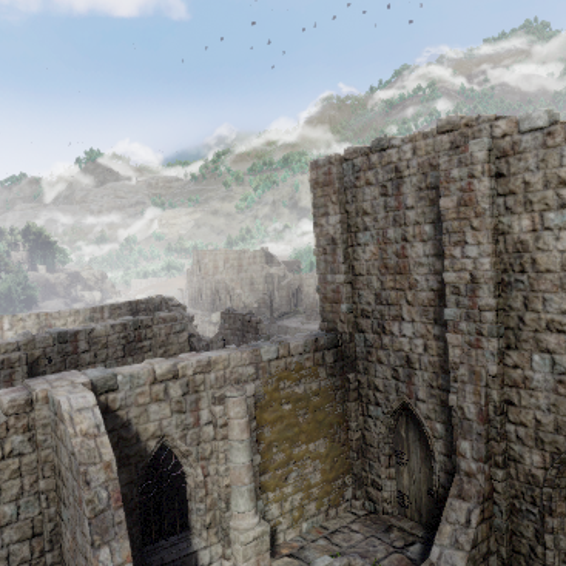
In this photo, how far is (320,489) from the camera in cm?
1637

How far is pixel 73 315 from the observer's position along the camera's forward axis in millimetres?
24418

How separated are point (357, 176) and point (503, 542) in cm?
1088

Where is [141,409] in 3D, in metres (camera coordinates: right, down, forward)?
(-3.66, 3.22, 12.35)

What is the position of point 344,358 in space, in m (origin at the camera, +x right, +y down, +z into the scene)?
(1.99, 2.55, 17.07)

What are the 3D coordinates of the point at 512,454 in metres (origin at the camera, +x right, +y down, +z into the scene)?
(5.70, 4.31, 13.25)

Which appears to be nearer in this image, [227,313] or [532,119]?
[532,119]

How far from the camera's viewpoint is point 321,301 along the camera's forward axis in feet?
57.9

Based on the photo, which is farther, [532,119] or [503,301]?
[503,301]

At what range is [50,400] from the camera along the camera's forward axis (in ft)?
34.6

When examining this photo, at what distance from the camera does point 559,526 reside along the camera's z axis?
41.7 feet

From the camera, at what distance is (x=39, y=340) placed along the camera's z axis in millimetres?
14338

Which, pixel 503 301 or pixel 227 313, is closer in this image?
pixel 503 301

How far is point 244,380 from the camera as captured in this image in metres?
14.4

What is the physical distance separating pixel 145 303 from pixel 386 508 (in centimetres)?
1639

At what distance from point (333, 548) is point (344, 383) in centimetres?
493

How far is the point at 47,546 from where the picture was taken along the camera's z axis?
1069 centimetres

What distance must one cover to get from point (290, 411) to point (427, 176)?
8.05 m

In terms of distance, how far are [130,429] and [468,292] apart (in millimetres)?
9310

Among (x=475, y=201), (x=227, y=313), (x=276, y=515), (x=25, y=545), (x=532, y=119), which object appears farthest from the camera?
(x=227, y=313)

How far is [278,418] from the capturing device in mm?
15209

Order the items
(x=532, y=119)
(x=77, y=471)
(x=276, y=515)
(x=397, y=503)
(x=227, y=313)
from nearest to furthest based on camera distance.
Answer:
1. (x=77, y=471)
2. (x=532, y=119)
3. (x=276, y=515)
4. (x=397, y=503)
5. (x=227, y=313)

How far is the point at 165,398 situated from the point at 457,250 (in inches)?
337
